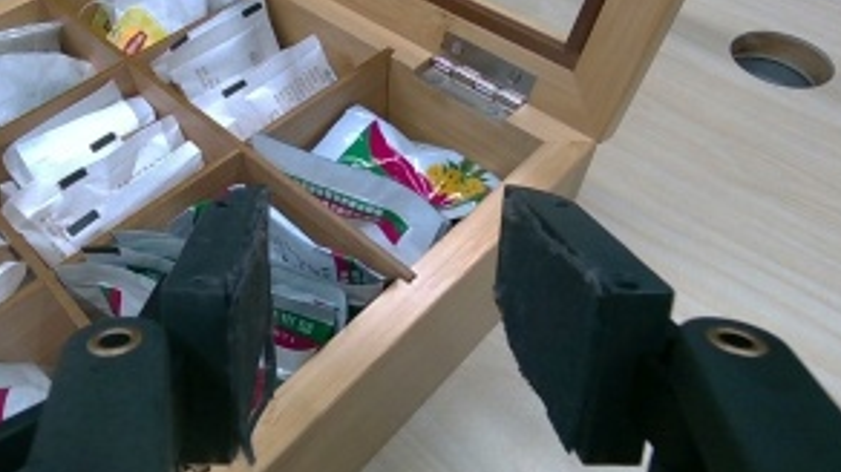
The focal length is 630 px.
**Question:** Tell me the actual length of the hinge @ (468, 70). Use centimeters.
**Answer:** About 3.7 cm

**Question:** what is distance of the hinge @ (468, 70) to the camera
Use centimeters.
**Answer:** About 22.3 cm

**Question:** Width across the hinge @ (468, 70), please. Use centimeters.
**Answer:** About 1.9 cm

